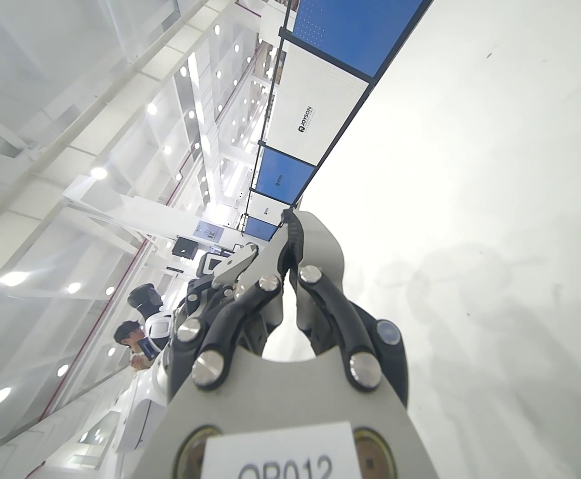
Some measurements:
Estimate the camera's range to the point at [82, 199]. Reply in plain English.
The point at [82, 199] has a depth from the camera of 312 cm.
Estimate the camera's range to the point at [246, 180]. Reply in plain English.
The point at [246, 180] has a depth from the camera of 586 cm.
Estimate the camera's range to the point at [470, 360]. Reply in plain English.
The point at [470, 360] has a depth from the camera of 10 cm.
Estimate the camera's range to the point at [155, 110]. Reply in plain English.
The point at [155, 110] has a depth from the camera of 402 cm.
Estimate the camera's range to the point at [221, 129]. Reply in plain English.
The point at [221, 129] has a depth from the camera of 552 cm.
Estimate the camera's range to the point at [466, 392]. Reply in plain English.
The point at [466, 392] has a depth from the camera of 10 cm.
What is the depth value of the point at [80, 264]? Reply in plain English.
The camera is separated from the point at [80, 264] by 377 cm.
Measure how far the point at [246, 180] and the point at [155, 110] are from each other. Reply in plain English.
Measured in 3D, the distance from the point at [246, 180] to the point at [155, 110] is 244 cm.
